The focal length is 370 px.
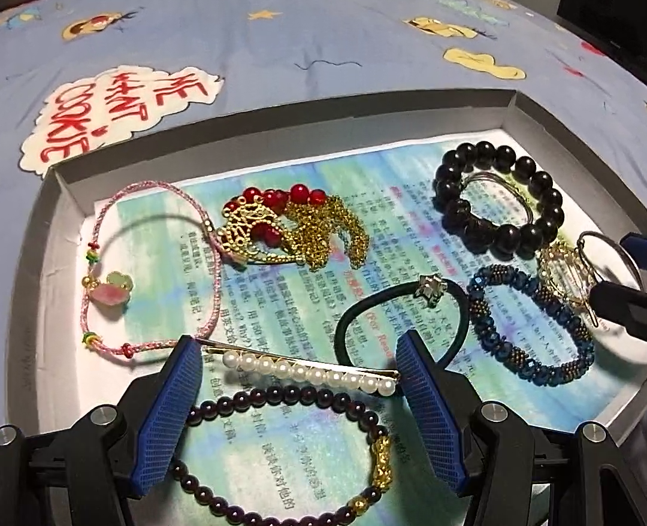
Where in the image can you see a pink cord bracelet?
(112, 294)

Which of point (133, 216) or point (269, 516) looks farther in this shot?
point (133, 216)

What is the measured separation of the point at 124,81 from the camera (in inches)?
9.48

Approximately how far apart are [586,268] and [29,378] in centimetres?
25.1

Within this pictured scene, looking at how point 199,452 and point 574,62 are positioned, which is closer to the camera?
point 199,452

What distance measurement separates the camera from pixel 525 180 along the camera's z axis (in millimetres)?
203

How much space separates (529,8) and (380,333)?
2074 mm

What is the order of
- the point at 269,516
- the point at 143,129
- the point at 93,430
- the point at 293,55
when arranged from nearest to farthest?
1. the point at 93,430
2. the point at 269,516
3. the point at 143,129
4. the point at 293,55

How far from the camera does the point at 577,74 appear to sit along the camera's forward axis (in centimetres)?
40.4

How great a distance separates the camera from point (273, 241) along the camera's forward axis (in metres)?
0.156

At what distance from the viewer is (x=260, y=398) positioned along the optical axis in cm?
11.5

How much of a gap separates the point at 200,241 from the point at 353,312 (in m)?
0.072

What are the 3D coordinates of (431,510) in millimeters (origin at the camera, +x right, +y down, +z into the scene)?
(35, 78, 94)

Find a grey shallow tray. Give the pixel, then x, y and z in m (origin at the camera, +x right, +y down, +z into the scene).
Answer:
(361, 105), at (0.021, -0.084, 0.186)

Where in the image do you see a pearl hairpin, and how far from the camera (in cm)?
(307, 372), 11.7 cm

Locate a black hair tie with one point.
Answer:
(349, 327)

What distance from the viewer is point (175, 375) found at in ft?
0.298

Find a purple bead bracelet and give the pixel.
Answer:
(277, 525)

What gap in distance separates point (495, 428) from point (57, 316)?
5.83 inches

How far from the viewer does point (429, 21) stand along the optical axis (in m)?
0.434

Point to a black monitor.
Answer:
[631, 15]

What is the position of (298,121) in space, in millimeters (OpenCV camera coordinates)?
(-12, -72, 178)

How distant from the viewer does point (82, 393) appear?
0.350 ft
